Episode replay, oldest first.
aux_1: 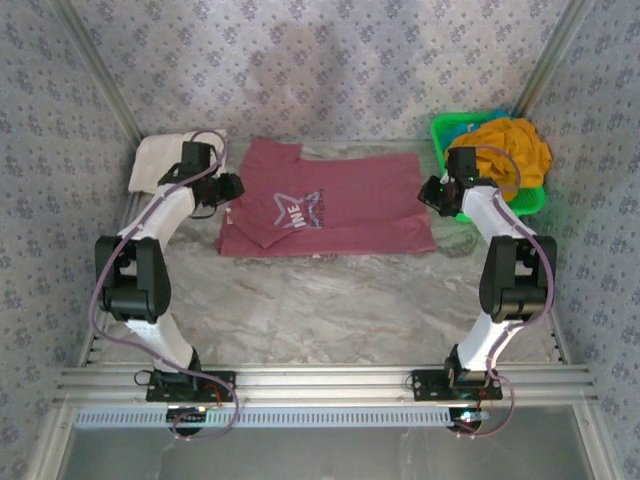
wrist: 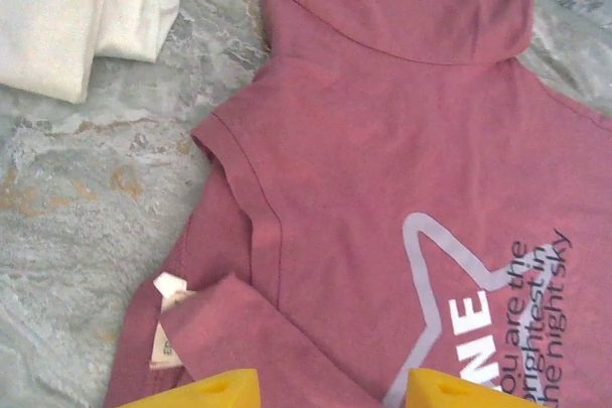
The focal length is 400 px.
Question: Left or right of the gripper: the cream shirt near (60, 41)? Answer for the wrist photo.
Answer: left

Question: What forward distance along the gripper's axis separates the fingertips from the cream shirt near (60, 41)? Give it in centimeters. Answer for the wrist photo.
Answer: 11.6

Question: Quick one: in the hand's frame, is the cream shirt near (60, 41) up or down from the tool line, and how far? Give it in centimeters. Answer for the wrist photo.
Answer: 7.7 up

